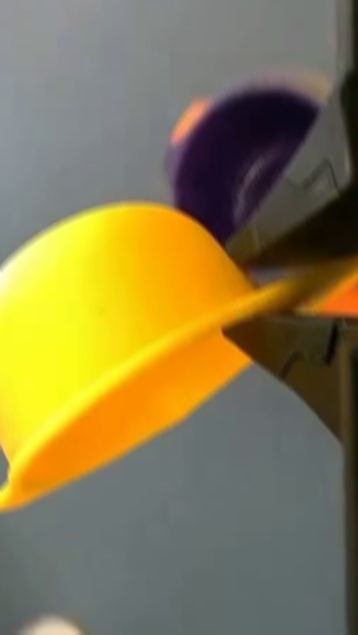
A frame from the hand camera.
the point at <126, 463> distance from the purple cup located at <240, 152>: 0.220 m
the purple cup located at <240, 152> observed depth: 0.210 m
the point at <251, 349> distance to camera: 0.088 m
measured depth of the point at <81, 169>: 0.334 m
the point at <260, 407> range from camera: 0.263 m
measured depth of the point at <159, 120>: 0.290 m
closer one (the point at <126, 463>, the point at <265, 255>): The point at <265, 255>
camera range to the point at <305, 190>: 0.068 m
